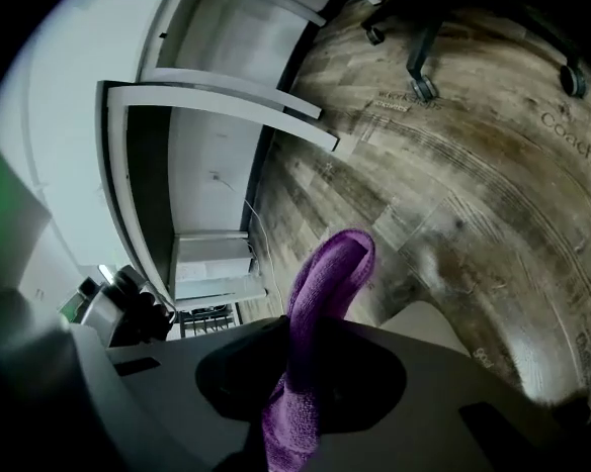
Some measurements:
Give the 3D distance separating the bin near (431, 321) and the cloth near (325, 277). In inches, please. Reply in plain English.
distance from the bin near (431, 321) to the cloth near (325, 277) is roughly 12.4 inches
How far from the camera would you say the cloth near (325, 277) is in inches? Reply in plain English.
From the viewpoint of this photo, the cloth near (325, 277) is 3.8 inches away.
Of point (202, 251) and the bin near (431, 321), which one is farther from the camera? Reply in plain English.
Checking the bin near (431, 321) against point (202, 251), the farther from the camera turns out to be point (202, 251).
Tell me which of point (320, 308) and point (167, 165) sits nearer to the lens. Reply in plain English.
Depth-wise, of point (320, 308) and point (167, 165), the nearer is point (320, 308).
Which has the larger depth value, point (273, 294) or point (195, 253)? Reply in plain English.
In terms of distance to the camera, between point (273, 294) and point (195, 253) the larger belongs to point (195, 253).
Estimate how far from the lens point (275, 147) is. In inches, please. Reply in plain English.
The depth of point (275, 147) is 39.8 inches.
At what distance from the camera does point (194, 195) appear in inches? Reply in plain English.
The camera sees point (194, 195) at a depth of 44.1 inches.
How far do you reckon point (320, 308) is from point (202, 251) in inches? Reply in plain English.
A string stretched from point (320, 308) to point (202, 251) would measure 58.3 inches.
